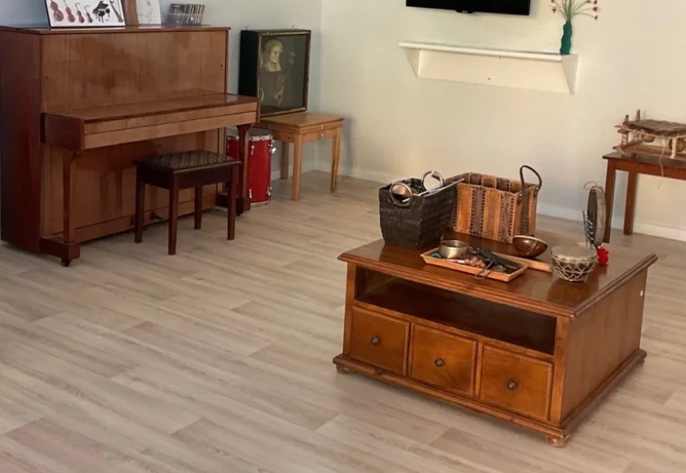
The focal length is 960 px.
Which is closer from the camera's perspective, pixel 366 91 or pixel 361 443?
pixel 361 443

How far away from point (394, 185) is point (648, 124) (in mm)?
2464

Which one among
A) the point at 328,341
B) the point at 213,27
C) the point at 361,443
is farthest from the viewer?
the point at 213,27

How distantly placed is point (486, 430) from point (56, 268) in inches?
92.6

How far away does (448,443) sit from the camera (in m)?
3.11

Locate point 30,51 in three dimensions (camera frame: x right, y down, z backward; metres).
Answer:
(-1.47, -0.87, -4.43)

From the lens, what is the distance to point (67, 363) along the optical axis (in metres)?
3.53

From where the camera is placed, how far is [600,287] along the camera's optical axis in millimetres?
3232

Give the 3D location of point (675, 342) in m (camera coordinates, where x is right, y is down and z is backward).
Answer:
(1.39, 0.44, -4.10)

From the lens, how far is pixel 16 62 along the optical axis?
451cm

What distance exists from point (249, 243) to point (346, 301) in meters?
1.77

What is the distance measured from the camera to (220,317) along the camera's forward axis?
4083 mm

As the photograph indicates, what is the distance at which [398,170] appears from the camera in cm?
679

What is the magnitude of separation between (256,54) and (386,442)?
3526 millimetres

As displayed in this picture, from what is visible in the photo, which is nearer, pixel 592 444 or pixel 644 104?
pixel 592 444

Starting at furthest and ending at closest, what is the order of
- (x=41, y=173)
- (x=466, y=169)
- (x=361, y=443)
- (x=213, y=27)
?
1. (x=466, y=169)
2. (x=213, y=27)
3. (x=41, y=173)
4. (x=361, y=443)

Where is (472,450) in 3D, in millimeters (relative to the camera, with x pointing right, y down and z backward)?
(408, 675, -3078)

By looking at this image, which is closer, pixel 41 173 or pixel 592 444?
pixel 592 444

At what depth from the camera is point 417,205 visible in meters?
3.48

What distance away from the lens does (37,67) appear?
174 inches

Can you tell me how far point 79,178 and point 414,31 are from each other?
107 inches

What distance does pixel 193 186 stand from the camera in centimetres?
490

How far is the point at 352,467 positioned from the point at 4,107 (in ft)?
8.99
